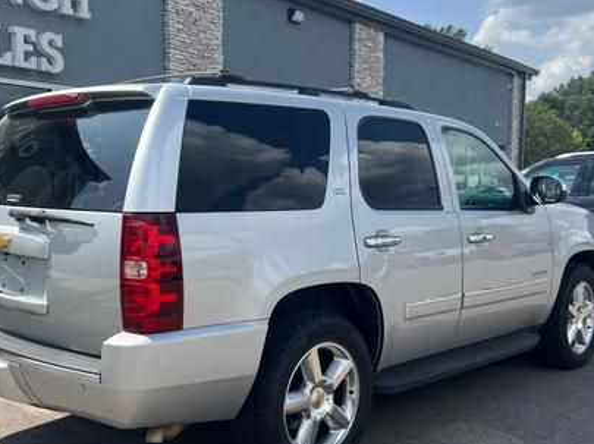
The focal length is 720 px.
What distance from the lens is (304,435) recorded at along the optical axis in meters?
3.62

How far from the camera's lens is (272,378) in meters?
3.40

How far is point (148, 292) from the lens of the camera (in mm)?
2953

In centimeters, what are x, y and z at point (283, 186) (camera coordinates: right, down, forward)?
(-7, -17, 359)

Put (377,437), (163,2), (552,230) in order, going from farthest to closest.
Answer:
(163,2)
(552,230)
(377,437)

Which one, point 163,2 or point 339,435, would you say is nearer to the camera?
point 339,435

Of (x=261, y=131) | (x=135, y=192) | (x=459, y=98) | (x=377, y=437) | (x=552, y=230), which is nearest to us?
(x=135, y=192)

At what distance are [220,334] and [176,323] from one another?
23cm

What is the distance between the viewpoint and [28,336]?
343 cm

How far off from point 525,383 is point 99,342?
367 cm

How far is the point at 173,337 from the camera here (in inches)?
118

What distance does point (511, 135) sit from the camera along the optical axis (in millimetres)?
24880

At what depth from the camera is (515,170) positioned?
17.6 feet

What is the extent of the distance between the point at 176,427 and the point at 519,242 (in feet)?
9.72

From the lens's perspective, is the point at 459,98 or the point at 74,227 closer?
the point at 74,227

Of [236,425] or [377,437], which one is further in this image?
[377,437]

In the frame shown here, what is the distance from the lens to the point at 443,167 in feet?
15.4

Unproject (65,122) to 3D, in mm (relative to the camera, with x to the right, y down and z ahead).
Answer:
(-1152, -496, 3565)

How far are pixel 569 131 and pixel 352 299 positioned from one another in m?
81.1

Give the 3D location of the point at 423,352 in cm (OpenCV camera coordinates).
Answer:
(78, 81, 451)

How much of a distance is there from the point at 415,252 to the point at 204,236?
1539mm

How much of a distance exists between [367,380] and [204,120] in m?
1.64

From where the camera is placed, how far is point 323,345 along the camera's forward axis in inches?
144
